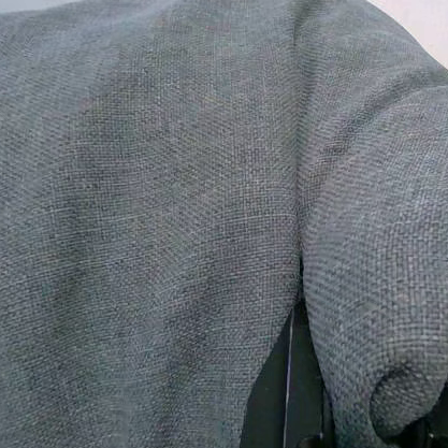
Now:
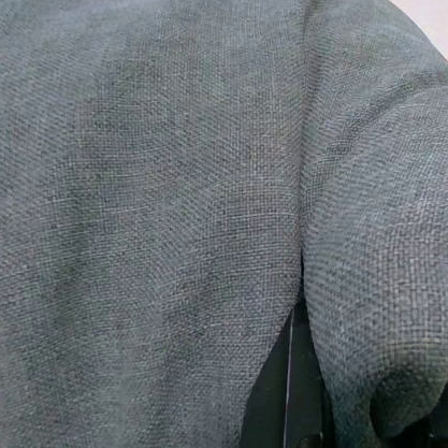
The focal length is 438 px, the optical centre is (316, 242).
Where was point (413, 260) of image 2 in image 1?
moved
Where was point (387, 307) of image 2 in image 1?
moved
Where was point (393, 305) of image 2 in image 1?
moved
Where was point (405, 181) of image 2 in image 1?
moved
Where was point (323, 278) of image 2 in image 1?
moved
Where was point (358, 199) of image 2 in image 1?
moved
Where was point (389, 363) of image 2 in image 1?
moved
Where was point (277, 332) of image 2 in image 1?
moved
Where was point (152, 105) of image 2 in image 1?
moved
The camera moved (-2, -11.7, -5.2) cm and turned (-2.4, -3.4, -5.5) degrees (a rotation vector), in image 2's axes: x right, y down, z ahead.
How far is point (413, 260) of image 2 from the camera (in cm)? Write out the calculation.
Match in image 1: it moved, so can't triangulate
Estimated depth: about 6.7 cm
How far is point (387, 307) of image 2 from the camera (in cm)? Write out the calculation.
Match in image 1: it moved, so can't triangulate
Estimated depth: about 6.5 cm
